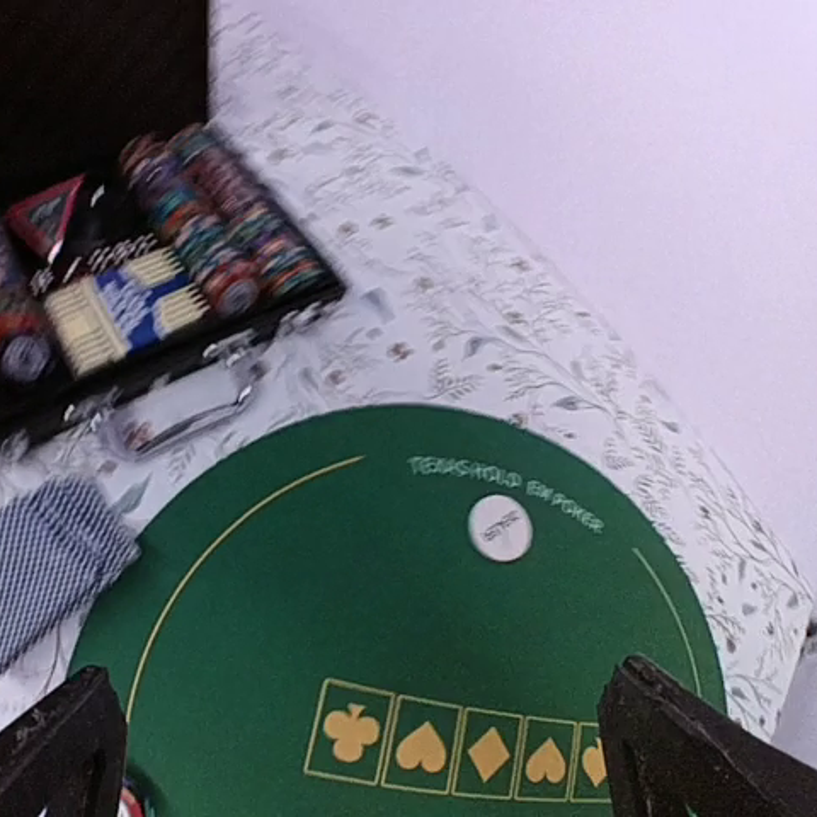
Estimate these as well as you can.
Does dragging the black case at (29, 97) leftward take it away from the middle of the image?
A: no
B: yes
B
If you ran np.fliplr on the photo, which side would the black case at (29, 97) appear on, right or left?
A: right
B: left
A
